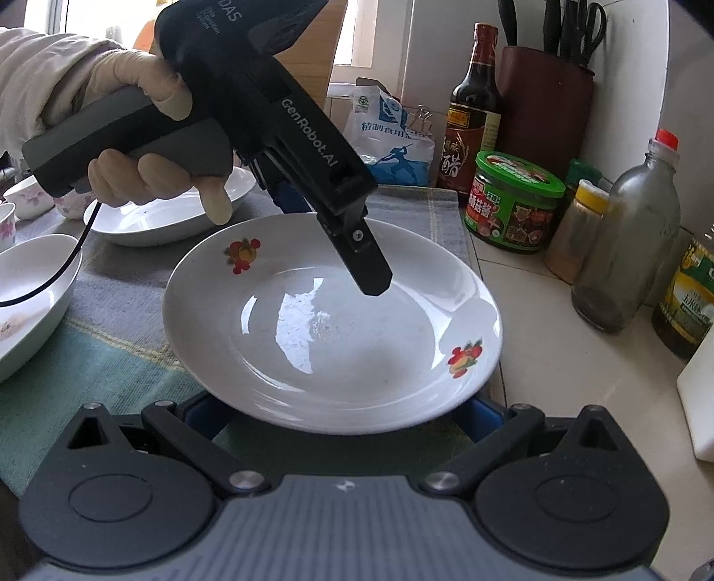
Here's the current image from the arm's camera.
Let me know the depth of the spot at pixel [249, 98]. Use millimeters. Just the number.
98
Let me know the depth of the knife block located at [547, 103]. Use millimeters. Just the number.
284
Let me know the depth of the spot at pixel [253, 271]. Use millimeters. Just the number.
187
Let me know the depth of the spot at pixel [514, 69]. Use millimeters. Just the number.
284
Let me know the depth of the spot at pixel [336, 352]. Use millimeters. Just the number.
161
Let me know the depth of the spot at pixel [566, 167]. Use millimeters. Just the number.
319
